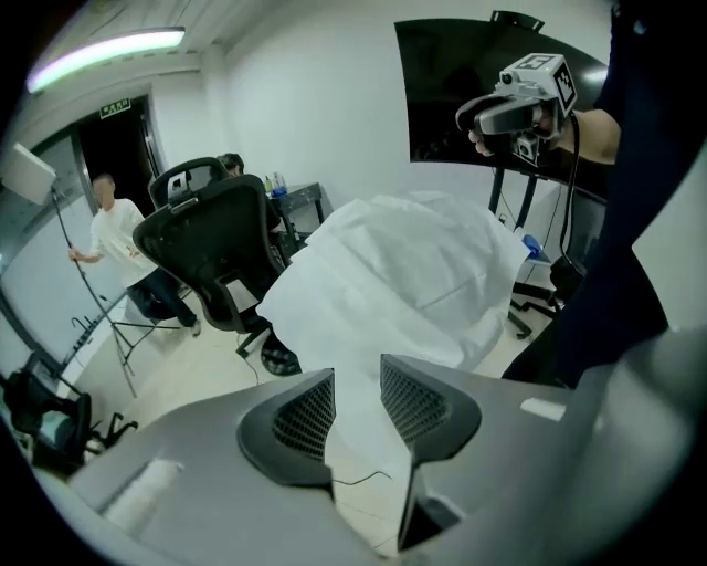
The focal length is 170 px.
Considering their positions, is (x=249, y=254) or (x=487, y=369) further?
(x=487, y=369)

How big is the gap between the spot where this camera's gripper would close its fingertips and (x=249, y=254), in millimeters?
751

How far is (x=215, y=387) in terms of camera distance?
2.727 feet

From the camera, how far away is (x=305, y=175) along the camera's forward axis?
1.395m

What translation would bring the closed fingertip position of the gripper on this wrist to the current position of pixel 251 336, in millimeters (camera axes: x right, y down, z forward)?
(-767, 369, 945)

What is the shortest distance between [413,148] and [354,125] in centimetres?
68.0

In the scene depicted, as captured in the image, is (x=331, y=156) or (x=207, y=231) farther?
(x=331, y=156)

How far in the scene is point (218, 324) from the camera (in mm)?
658

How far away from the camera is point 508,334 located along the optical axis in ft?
3.057

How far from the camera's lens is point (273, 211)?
883 millimetres

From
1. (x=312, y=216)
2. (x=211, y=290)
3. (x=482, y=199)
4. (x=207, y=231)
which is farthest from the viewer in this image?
(x=312, y=216)

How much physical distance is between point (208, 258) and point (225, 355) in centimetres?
93.7

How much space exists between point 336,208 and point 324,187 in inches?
8.85

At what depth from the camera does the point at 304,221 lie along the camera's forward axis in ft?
5.679

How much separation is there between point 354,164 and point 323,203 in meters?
0.506

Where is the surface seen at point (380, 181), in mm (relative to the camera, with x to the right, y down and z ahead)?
(187, -747, 1180)

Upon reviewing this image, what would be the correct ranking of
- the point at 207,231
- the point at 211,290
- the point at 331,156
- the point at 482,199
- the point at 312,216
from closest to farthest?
1. the point at 207,231
2. the point at 211,290
3. the point at 482,199
4. the point at 331,156
5. the point at 312,216

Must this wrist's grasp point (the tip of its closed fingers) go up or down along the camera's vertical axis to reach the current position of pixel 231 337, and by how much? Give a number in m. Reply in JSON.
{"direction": "down", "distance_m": 0.443}

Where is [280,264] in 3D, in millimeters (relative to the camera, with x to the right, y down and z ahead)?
(-392, -70, 812)

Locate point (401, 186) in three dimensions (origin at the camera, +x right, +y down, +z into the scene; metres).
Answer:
(0.338, -0.691, 1.139)

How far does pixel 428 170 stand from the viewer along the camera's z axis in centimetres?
98.8

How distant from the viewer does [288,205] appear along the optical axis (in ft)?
3.839

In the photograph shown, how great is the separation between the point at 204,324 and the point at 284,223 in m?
1.278

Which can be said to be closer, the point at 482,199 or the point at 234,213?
the point at 234,213

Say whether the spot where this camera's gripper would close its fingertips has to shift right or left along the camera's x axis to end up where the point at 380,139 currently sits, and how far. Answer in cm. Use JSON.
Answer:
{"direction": "right", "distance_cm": 16.2}

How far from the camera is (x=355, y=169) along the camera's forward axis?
46.98 inches

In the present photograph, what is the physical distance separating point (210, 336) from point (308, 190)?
1.563m
